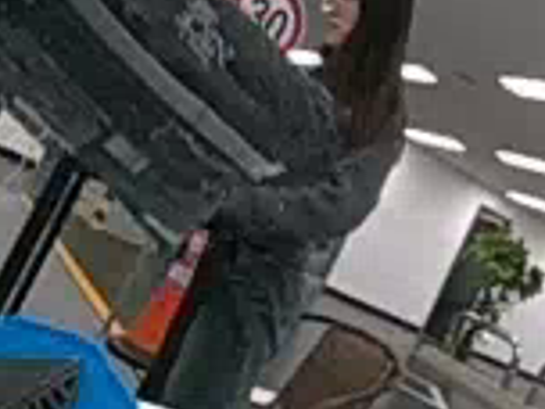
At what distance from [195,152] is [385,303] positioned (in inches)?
232.25

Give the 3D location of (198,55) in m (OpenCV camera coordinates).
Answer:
(-0.019, -0.041, 0.213)

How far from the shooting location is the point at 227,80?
0.707 ft

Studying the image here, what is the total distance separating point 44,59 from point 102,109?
21mm

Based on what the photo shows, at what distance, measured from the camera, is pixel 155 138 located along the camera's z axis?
0.22 metres

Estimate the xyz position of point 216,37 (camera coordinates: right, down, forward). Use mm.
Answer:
(-15, -46, 216)

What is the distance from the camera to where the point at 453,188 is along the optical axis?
249.20 inches

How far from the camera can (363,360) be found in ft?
7.89

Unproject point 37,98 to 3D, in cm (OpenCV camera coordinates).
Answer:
(-6.6, -3.1, 23.0)

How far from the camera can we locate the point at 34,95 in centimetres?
23.0

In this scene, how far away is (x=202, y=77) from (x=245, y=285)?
141.4cm

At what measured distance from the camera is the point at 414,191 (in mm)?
6194

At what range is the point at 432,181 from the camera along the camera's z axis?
6260mm

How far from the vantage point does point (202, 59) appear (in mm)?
213

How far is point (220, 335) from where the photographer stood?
5.166 feet
